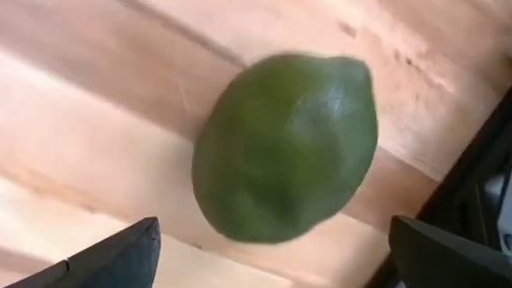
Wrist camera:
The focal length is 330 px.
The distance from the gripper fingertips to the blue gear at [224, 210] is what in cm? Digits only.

Not found.

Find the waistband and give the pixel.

Not found.

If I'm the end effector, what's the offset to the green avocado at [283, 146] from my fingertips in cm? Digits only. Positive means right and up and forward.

0.3, 1.9, 2.9

